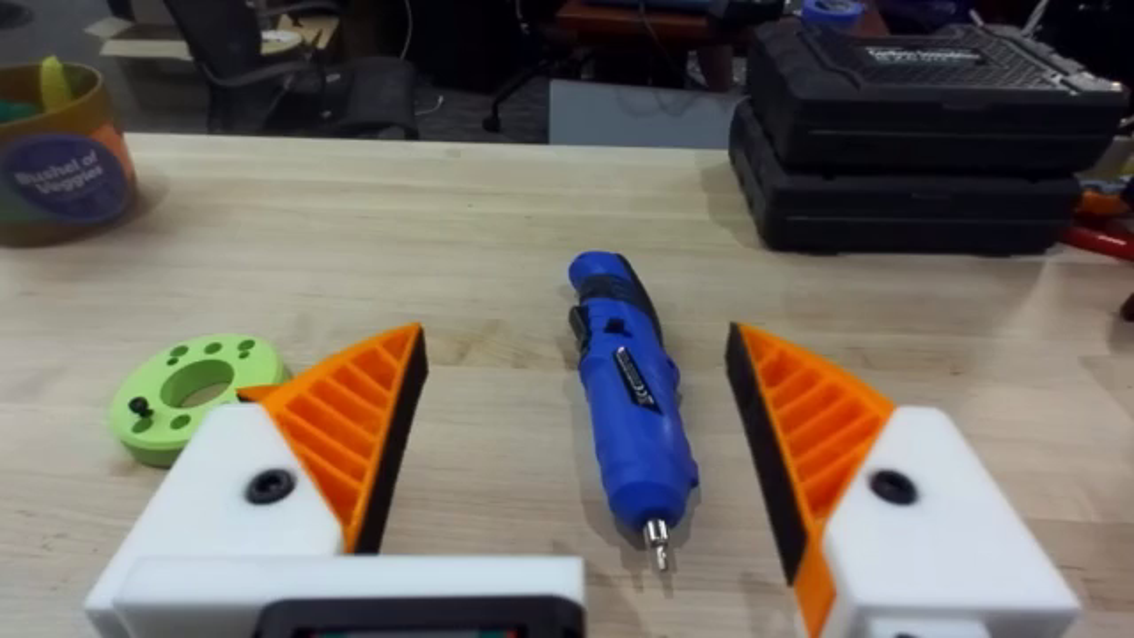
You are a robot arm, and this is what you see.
[request] Is the width of the blue screwdriver above 9.9 cm? Reply YES or NO.
[reply] NO.
[request] The blue screwdriver @ column 631, row 399 and the lime-green disc @ column 186, row 390: distance? (Unit: cm)
[reply] About 26.0 cm.
[request] Which one is more distant from the lens: the blue screwdriver or the lime-green disc?
[reply] The farther one is the lime-green disc.
